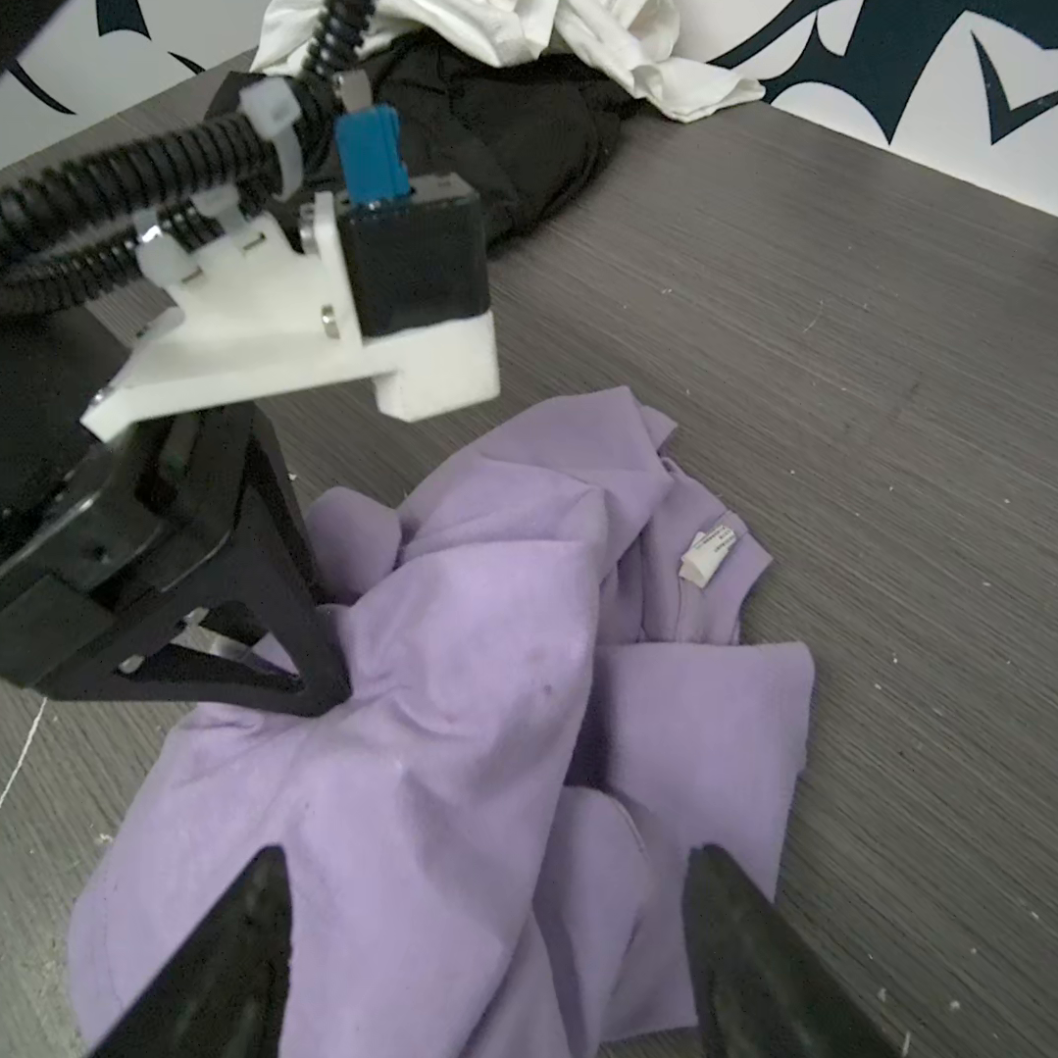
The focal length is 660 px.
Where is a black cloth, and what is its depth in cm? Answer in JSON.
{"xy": [519, 127], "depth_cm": 43.6}
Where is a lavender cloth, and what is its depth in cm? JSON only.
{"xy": [565, 731], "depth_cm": 17.7}
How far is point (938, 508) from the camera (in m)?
0.300
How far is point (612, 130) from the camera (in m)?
0.460
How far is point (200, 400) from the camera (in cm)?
12.6
